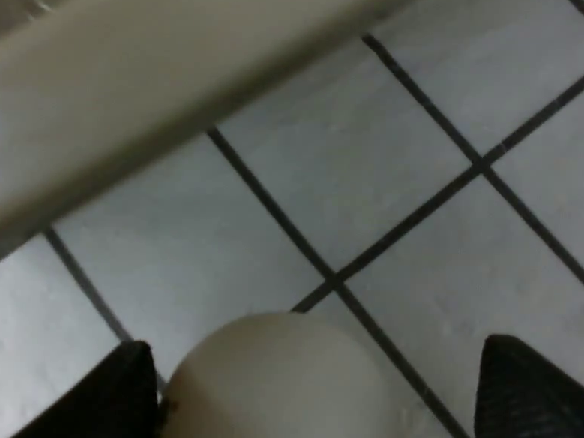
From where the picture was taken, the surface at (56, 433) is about 3.4 in away.
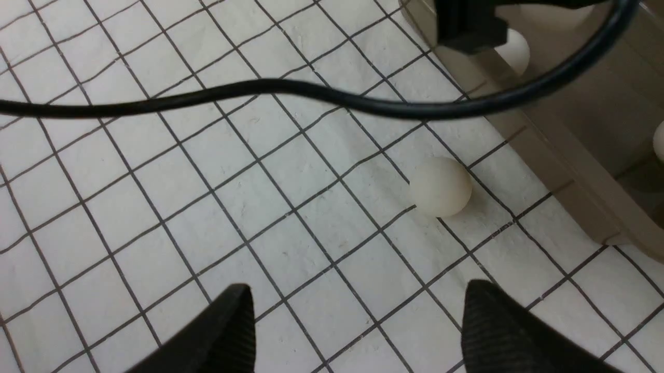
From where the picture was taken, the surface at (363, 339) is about 11.6 in away.
